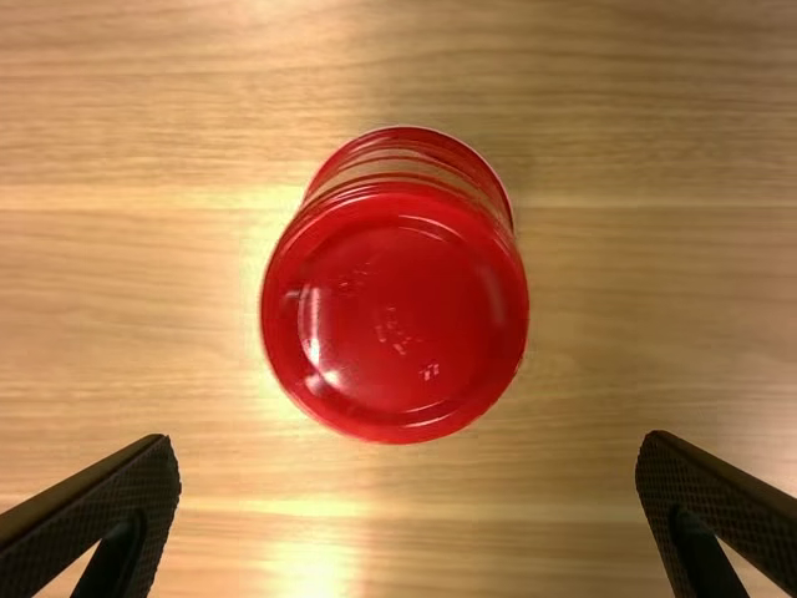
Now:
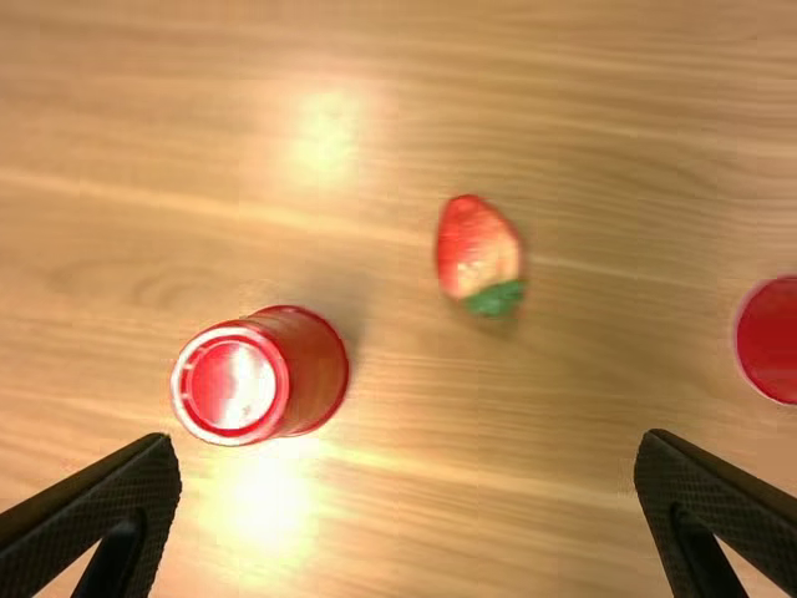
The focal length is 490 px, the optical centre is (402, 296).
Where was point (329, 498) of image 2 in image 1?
[284, 556]
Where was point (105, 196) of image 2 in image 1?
out of view
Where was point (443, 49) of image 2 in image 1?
out of view
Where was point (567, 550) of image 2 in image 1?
[591, 570]
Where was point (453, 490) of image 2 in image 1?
[438, 528]
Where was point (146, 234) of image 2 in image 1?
out of view
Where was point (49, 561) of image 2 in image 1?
on the gripper
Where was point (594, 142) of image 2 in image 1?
out of view
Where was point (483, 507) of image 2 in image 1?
[480, 541]
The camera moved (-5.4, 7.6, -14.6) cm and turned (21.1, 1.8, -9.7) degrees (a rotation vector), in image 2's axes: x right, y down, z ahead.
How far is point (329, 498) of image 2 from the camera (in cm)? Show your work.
In image 1: (284, 556)
Lens distortion: small
Without the rotation = (284, 556) rotated by (-21.1, -1.8, 9.7) degrees = (149, 826)
Parallax in y = 826 - 498 = 328 px
Pixels from centre = 826 - 296 = 530 px
Depth = (focal length × move down - pixels from centre × move ahead) / parallax = (490 × 7.6 - 530 × (-14.6)) / 328 = (3724 - (-7738)) / 328 = 11462 / 328 = 34.9 cm
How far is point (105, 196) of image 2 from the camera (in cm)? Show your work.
In image 1: out of view, so can't triangulate
Depth ≈ 36.7 cm
